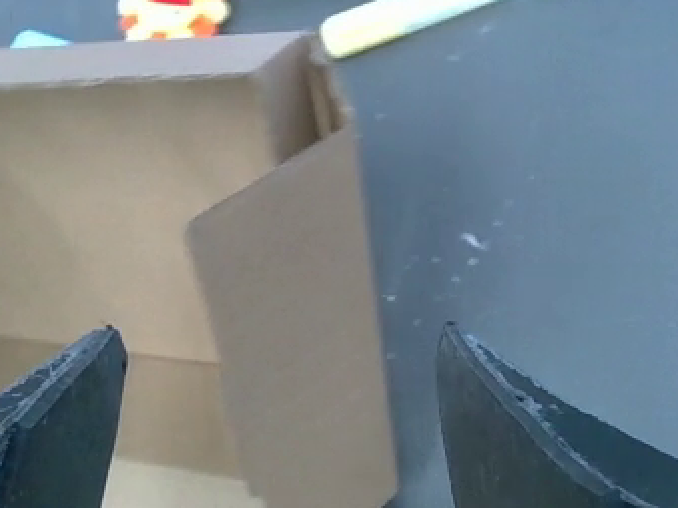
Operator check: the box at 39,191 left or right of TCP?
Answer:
Left.
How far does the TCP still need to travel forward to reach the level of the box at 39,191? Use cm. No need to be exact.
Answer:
About 16 cm.
